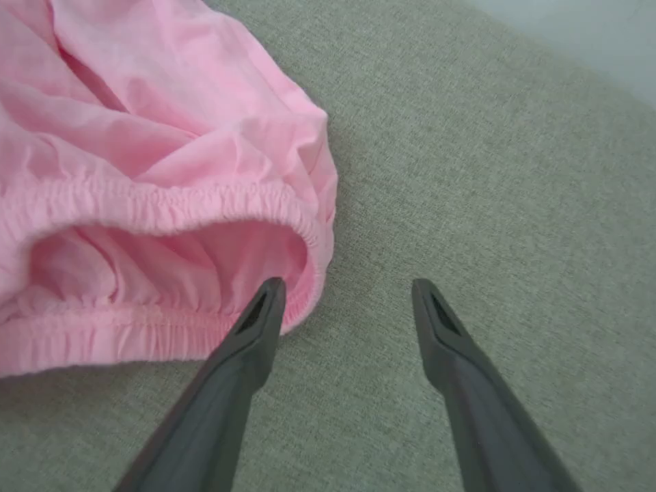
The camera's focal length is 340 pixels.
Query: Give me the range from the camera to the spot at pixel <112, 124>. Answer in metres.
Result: approximately 0.128 m
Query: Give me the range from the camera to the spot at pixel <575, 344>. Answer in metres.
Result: approximately 0.155 m
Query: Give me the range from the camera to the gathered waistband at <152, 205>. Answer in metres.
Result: approximately 0.106 m
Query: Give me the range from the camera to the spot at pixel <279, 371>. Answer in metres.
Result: approximately 0.141 m
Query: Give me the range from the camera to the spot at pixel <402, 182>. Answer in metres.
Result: approximately 0.170 m
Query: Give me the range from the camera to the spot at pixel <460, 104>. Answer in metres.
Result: approximately 0.193 m
